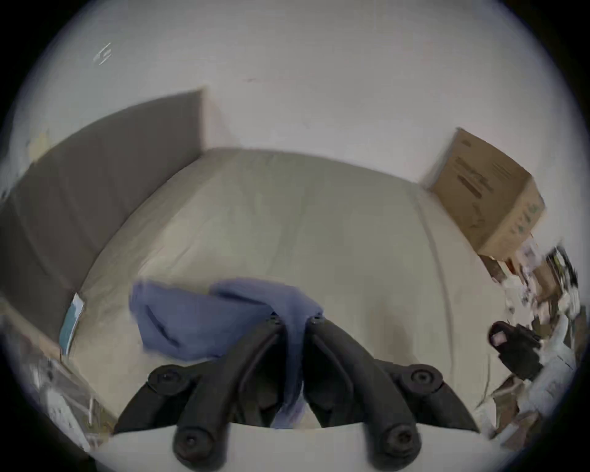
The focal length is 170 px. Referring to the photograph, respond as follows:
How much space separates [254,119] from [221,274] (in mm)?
840

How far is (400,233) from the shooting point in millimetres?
531

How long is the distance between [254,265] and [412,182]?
1099 millimetres

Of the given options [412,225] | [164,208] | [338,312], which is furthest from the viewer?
[412,225]

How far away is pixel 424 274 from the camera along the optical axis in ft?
1.36

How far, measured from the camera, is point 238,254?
0.39 metres

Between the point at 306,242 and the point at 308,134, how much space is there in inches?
27.34

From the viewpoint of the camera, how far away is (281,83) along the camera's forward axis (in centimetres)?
64.8

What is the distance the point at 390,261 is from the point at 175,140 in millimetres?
943

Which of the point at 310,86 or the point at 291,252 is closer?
the point at 291,252

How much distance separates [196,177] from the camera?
624 millimetres

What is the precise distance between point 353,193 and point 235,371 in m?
0.70

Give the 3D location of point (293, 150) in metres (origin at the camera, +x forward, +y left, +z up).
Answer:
(0.911, 0.013, 0.488)

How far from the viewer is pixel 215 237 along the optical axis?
0.42m

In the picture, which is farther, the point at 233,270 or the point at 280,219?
the point at 280,219

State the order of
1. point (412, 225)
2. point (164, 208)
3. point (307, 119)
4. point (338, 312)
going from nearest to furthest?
1. point (338, 312)
2. point (164, 208)
3. point (412, 225)
4. point (307, 119)

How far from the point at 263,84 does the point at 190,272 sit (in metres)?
0.90

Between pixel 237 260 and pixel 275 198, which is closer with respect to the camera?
pixel 237 260

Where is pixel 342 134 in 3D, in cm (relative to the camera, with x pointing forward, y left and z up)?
(81.9, -25.3, 55.5)

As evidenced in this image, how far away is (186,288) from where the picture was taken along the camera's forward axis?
31.0 centimetres

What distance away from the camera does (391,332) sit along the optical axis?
11.68 inches

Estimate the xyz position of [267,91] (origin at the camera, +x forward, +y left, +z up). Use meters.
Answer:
(0.678, 0.139, 0.736)

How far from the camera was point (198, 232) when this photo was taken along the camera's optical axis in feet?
1.38
